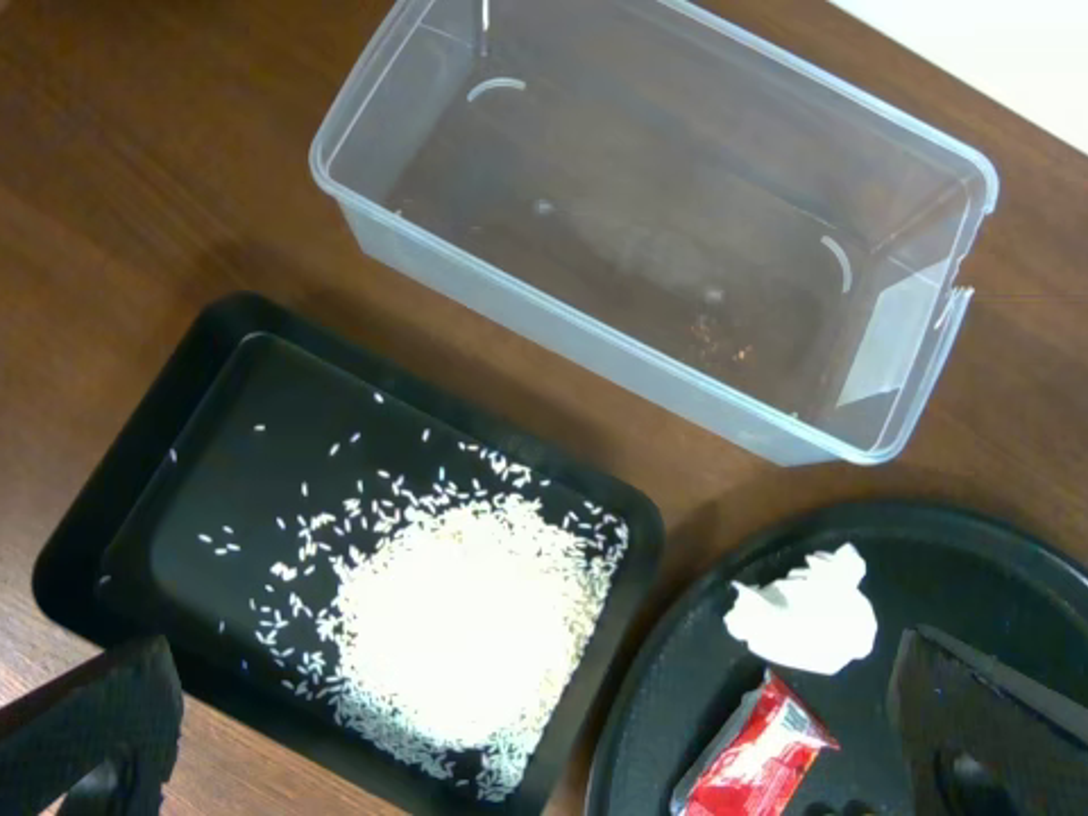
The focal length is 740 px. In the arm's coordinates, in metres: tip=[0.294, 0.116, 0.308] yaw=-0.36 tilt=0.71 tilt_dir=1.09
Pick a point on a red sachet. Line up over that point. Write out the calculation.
Red sachet: at (744, 778)
Where the gripper would land: (482, 612)
Gap right in the image ~ 0.138 m
Gap up in the image ~ -0.084 m
Image right, in the arm's axes = (cos(yaw), sin(yaw)) = (cos(-0.36), sin(-0.36)) = (0.936, -0.352)
Image up, in the arm's axes = (-sin(yaw), cos(yaw)) = (0.352, 0.936)
Move = gap right * image right + gap up * image up = 0.138 * (0.936, -0.352) + (-0.084) * (0.352, 0.936) = (0.100, -0.127) m
Goal = tip + move = (0.294, 0.116) + (0.100, -0.127) = (0.394, -0.011) m
Length of the move = sqrt(0.100**2 + (-0.127)**2) = 0.162 m
Already lined up (within 0.02 m)? 0.162 >= 0.02, so no
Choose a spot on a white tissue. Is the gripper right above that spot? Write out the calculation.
White tissue: at (803, 622)
Where the gripper would land: (482, 612)
Gap right in the image ~ 0.165 m
Gap up in the image ~ -0.004 m
Image right, in the arm's axes = (cos(yaw), sin(yaw)) = (cos(-0.36), sin(-0.36)) = (0.936, -0.352)
Image up, in the arm's axes = (-sin(yaw), cos(yaw)) = (0.352, 0.936)
Move = gap right * image right + gap up * image up = 0.165 * (0.936, -0.352) + (-0.004) * (0.352, 0.936) = (0.153, -0.062) m
Goal = tip + move = (0.294, 0.116) + (0.153, -0.062) = (0.447, 0.054) m
Length of the move = sqrt(0.153**2 + (-0.062)**2) = 0.165 m
Lined up (within 0.02 m)? 0.165 >= 0.02, so no
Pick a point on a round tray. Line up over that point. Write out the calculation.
Round tray: at (964, 576)
Where the gripper would land: (482, 612)
Gap right in the image ~ 0.284 m
Gap up in the image ~ 0.020 m
Image right, in the arm's axes = (cos(yaw), sin(yaw)) = (cos(-0.36), sin(-0.36)) = (0.936, -0.352)
Image up, in the arm's axes = (-sin(yaw), cos(yaw)) = (0.352, 0.936)
Move = gap right * image right + gap up * image up = 0.284 * (0.936, -0.352) + 0.020 * (0.352, 0.936) = (0.273, -0.081) m
Goal = tip + move = (0.294, 0.116) + (0.273, -0.081) = (0.567, 0.035) m
Length of the move = sqrt(0.273**2 + (-0.081)**2) = 0.285 m
Already lined up (within 0.02 m)? 0.285 >= 0.02, so no
